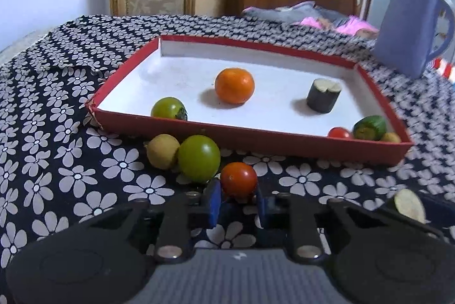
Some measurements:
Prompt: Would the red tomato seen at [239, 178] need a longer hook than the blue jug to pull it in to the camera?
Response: No.

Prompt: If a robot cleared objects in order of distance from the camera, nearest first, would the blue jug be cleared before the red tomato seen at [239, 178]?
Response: No.

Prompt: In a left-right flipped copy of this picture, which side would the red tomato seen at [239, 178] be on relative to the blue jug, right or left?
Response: Right.

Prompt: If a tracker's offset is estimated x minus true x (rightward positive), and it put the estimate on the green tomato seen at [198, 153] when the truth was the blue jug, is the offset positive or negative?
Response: Negative.

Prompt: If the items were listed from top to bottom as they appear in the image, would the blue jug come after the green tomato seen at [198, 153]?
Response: No.

